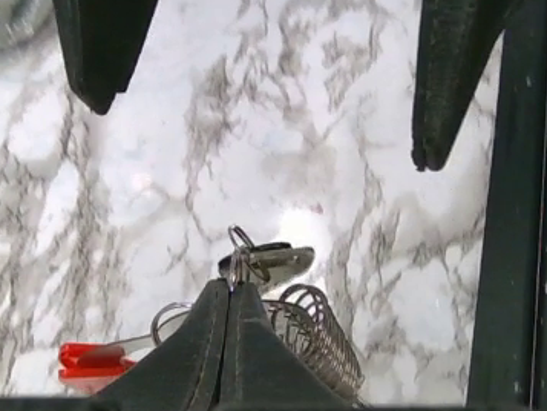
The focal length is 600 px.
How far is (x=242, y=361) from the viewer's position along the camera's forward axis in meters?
0.09

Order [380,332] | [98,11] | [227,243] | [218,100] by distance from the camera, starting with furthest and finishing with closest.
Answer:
[218,100] → [227,243] → [380,332] → [98,11]

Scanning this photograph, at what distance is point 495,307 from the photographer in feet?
1.21

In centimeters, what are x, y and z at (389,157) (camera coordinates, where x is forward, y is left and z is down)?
(42.0, -8.0, -3.3)

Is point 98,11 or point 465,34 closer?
point 465,34

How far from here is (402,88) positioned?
0.45 meters

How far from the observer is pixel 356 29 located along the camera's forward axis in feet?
1.56

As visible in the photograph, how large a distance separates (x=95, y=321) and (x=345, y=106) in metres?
0.23

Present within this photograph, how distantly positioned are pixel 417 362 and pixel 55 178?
28.2 cm

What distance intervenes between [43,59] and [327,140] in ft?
0.81

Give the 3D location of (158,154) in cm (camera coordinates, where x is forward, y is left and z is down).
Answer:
(43.8, 8.4, -3.7)

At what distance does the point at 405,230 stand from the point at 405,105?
3.94 inches

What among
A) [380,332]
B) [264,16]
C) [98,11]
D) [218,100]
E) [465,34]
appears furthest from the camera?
[264,16]

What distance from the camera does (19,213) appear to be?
16.74 inches

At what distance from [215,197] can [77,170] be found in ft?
0.35

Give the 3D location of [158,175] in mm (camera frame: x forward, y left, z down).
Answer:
(430, 83, -21)

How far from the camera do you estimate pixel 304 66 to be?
1.521 feet

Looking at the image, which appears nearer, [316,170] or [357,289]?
[357,289]

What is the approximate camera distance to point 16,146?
1.487 feet

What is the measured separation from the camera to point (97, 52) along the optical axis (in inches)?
4.85

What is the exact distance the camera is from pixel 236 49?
47.7 cm

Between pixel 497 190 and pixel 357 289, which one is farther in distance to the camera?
pixel 497 190

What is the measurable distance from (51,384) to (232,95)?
0.784ft
